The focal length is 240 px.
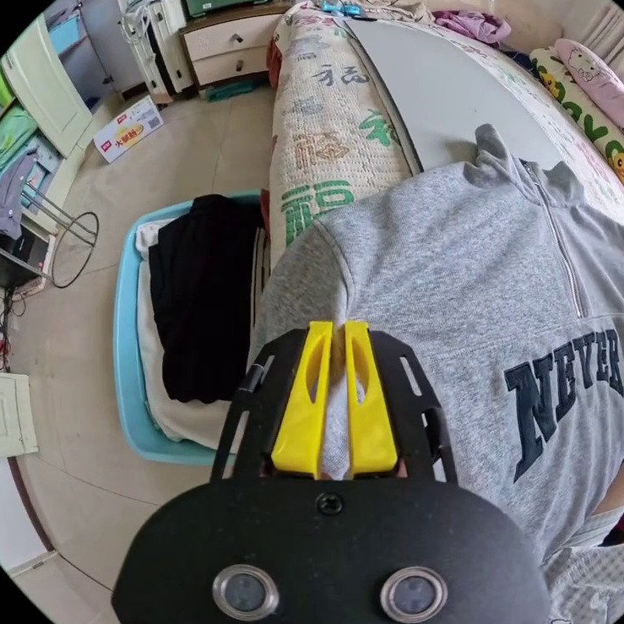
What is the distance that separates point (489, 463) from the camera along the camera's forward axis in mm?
139

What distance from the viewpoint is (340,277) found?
17.5cm

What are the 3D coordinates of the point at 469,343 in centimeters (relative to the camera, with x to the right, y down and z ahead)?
(13.1, 2.6, 17.0)

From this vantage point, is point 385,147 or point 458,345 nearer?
point 458,345

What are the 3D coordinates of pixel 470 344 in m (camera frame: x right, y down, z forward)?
(0.133, 0.028, 0.169)

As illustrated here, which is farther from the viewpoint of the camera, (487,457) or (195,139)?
(195,139)

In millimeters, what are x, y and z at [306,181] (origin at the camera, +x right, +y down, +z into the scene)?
(-10, -154, 258)

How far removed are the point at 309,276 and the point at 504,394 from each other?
204 mm

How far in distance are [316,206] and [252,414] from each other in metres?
0.23

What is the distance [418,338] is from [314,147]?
0.28 meters

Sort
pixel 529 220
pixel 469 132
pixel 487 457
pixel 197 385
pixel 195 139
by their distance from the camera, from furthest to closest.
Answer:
pixel 195 139, pixel 197 385, pixel 469 132, pixel 529 220, pixel 487 457

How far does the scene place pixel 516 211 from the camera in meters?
0.20

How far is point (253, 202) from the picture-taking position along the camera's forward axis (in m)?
0.47

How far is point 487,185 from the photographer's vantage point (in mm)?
209

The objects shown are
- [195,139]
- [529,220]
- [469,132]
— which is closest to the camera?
[529,220]

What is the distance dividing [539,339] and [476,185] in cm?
18.7

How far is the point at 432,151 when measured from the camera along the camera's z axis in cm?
24.1

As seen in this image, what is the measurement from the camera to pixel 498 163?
0.21 meters

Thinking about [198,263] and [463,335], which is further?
[198,263]

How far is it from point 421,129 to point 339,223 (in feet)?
0.76

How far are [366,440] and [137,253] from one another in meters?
0.64

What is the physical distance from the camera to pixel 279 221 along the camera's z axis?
261 mm

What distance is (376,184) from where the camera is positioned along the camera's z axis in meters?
0.25
